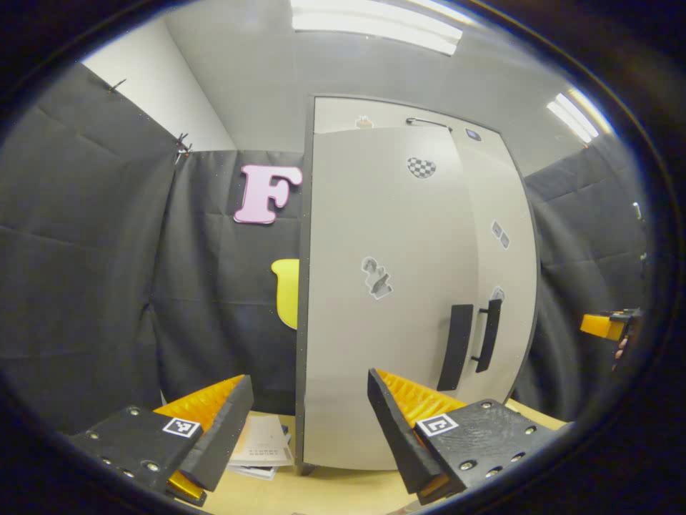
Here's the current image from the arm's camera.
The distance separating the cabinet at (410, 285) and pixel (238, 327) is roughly 70.5 cm.
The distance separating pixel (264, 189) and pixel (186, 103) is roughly 167.6 cm.
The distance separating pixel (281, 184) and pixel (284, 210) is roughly 15.5 cm.
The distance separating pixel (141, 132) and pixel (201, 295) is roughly 88.5 cm.
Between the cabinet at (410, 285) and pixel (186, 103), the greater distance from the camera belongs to pixel (186, 103).
